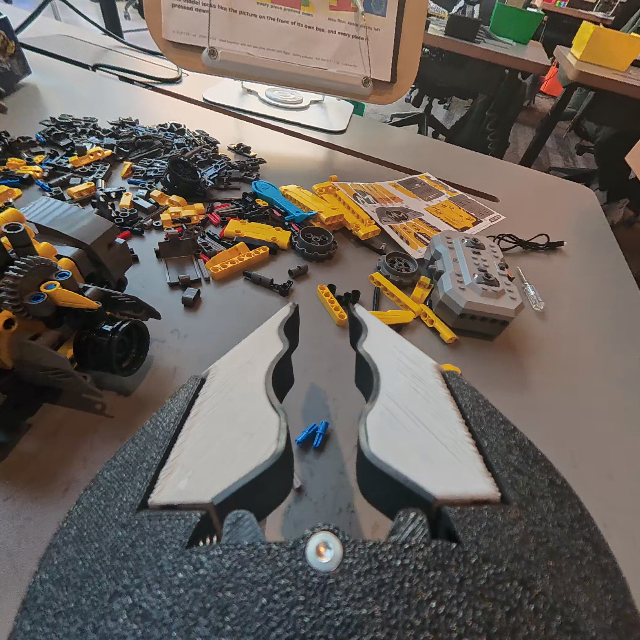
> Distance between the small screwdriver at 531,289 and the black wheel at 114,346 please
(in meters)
Looks like 0.335 meters.
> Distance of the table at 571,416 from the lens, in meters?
Approximately 0.220 meters.
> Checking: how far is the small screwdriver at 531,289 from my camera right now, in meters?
I'd estimate 0.307 meters.
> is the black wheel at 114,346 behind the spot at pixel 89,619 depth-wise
Yes.
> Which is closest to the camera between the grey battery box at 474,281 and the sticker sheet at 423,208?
The grey battery box sits closer.
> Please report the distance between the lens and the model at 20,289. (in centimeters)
The camera is 14.2 centimeters from the model at 20,289.
